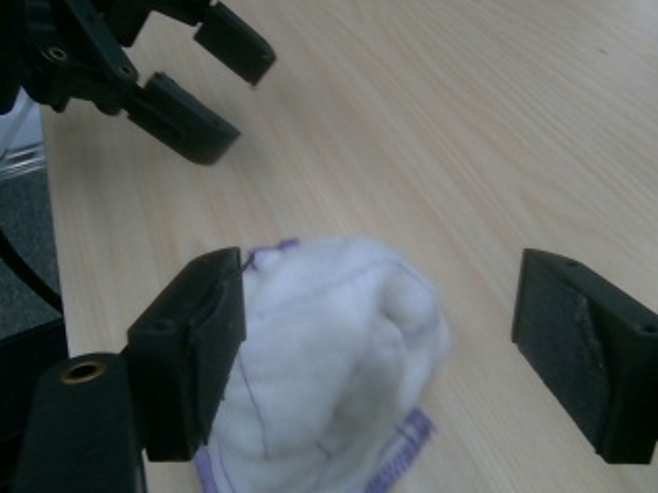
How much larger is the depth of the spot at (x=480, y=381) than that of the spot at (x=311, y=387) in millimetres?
Looks like 40 mm.
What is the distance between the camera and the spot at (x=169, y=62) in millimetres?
It's roughly 318 mm from the lens.
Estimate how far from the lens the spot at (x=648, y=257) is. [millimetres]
About 227 mm.
